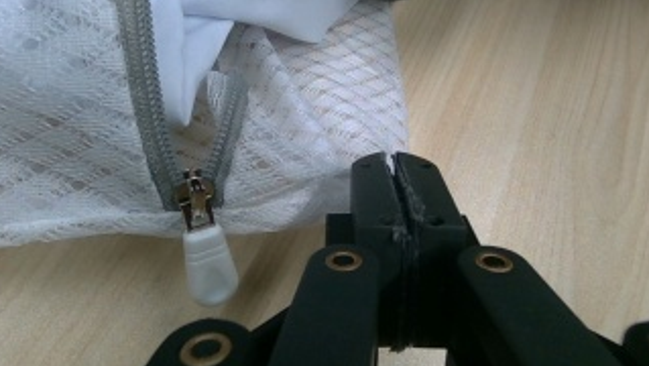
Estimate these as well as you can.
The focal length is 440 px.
Operator: The spot at pixel [405, 214] is how far from the camera?
Robot: 3.2 in.
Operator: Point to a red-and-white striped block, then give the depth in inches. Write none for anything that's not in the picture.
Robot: none
Operator: Check whether the spot at pixel [269, 114] lies at a greater depth than the spot at pixel [121, 147].
Robot: Yes.
